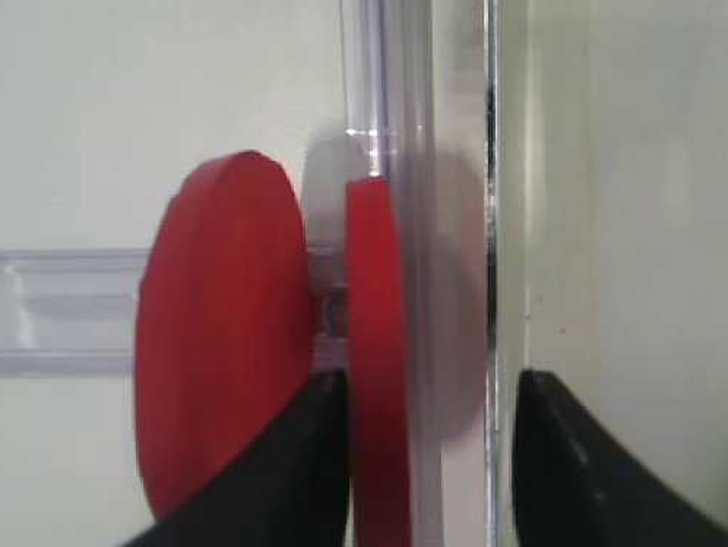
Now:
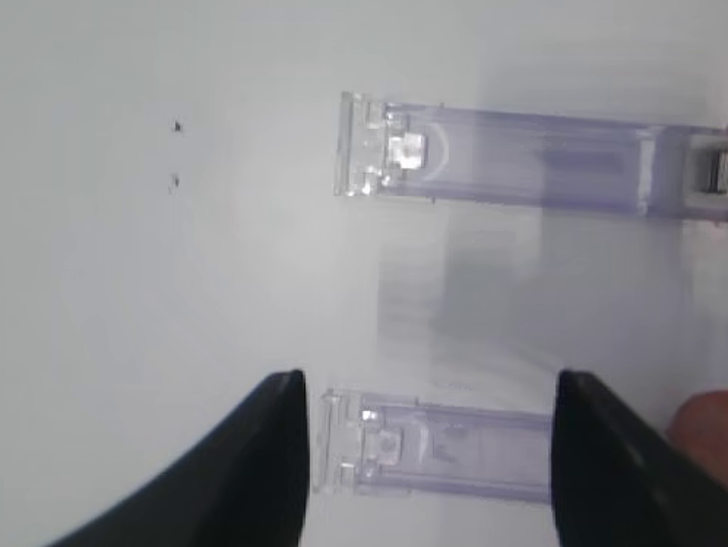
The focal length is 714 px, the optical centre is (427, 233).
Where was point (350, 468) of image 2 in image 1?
out of view
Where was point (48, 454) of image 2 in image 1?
out of view
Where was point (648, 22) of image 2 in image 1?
[134, 117]
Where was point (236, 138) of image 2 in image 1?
out of view
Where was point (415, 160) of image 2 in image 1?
out of view
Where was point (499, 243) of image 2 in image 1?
[6, 423]
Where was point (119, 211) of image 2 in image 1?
out of view
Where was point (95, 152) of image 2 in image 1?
out of view
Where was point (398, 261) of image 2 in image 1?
out of view
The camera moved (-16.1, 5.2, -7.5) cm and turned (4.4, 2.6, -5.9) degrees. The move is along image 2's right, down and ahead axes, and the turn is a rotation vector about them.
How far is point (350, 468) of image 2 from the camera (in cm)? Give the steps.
In image 1: out of view, so can't triangulate
Estimated depth ≈ 27.9 cm
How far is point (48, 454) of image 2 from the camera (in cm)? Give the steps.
In image 1: out of view, so can't triangulate
Estimated depth ≈ 28.3 cm
